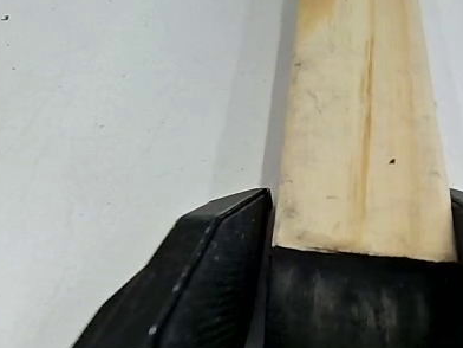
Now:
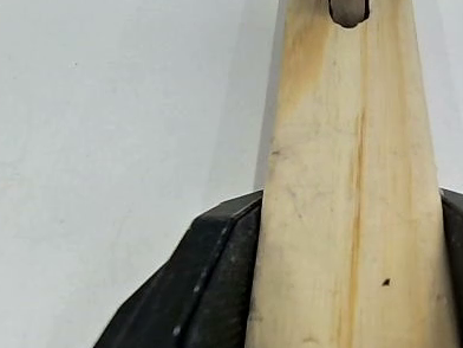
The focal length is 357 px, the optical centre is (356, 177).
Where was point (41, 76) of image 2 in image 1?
[76, 9]
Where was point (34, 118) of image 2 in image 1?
[72, 44]
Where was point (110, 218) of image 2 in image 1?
[145, 127]
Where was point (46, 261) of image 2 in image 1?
[89, 158]
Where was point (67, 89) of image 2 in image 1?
[101, 21]
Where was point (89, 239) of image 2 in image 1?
[127, 143]
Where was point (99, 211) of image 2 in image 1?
[135, 121]
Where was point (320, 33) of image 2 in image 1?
out of view
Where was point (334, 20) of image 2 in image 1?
out of view
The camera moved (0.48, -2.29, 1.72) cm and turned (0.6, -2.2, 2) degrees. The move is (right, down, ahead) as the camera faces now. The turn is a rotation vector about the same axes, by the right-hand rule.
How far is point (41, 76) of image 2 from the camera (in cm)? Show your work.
In image 1: (76, 9)
Lens distortion: small
Corrected for the turn = (76, 9) rotated by (-0.6, 2.2, -2) degrees = (93, 28)
Shift in x = 93 - 41 = 52 px
Pixels from centre = 93 - 356 = -263 px
Depth = (focal length · move right - pixels from centre · move ahead) / shift = (357 · 0.48 - (-263) · 1.72) / 52 = (171.36 - (-452.36)) / 52 = 623.72 / 52 = 12.0 cm
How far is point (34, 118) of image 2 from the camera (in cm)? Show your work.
In image 1: (72, 44)
Lens distortion: small
Corrected for the turn = (72, 44) rotated by (-0.6, 2.2, -2) degrees = (90, 61)
Shift in y = 61 - 118 = -57 px
Pixels from centre = 61 - 177 = -116 px
Depth = (focal length · move down - pixels from centre · move ahead) / shift = (357 · (-2.29) - (-116) · 1.72) / (-57) = (-817.53 - (-199.52)) / (-57) = -618.01 / (-57) = 10.8 cm
